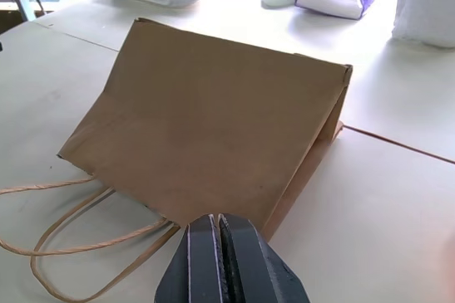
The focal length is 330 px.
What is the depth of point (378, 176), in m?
0.237
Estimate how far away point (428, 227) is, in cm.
20.8
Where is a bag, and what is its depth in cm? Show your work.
Position in the image: (204, 124)
Endpoints: (58, 298), (270, 49)
Span in the image = sqrt((270 - 58)^2 + (298 - 49)^2) = 327 px
True span ≈ 21.5 cm
Depth = focal length * true span / span in the image = 330 * 21.5 / 327 = 21.7 cm
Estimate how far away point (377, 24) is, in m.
0.392
